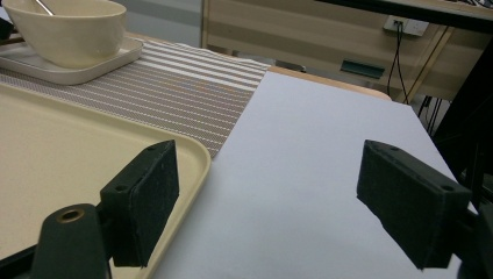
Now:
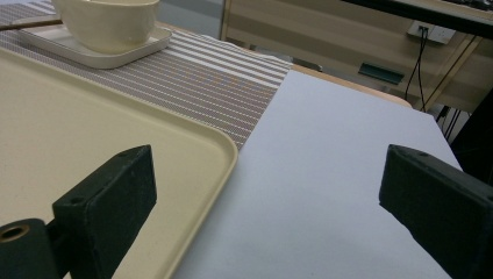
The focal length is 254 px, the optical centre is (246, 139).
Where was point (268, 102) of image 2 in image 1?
[244, 106]
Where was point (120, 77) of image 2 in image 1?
[89, 91]
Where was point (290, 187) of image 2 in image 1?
[268, 191]
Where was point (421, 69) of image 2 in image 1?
[400, 62]
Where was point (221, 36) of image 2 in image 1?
[202, 44]
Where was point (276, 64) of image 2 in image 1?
[252, 67]
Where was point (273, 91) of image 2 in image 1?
[249, 93]
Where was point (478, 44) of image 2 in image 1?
[451, 34]
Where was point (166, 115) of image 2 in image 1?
[136, 127]
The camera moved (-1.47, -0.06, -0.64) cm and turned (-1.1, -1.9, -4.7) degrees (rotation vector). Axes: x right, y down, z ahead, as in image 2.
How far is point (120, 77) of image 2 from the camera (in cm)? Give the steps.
Same point in image 1: (89, 91)
Lens distortion: small
Corrected for the turn = (89, 91) rotated by (1.1, 1.9, 4.7) degrees = (104, 75)
Parallax in x = 104 − 120 = -16 px
Pixels from centre = 104 − 246 = -142 px
Depth = (focal length × move right − pixels from centre × move ahead) ÷ parallax = (254 × (-1.47) − (-142) × (-0.64)) ÷ (-16) = (-373.38 − 90.88) ÷ (-16) = -464.26 ÷ (-16) = 29.0 cm
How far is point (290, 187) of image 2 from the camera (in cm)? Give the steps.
Same point in image 1: (268, 191)
Lens distortion: small
Corrected for the turn = (268, 191) rotated by (1.1, 1.9, 4.7) degrees = (272, 188)
Parallax in x = 272 − 290 = -18 px
Pixels from centre = 272 − 246 = 26 px
Depth = (focal length × move right − pixels from centre × move ahead) ÷ parallax = (254 × (-1.47) − 26 × (-0.64)) ÷ (-18) = (-373.38 − (-16.64)) ÷ (-18) = -356.74 ÷ (-18) = 19.8 cm
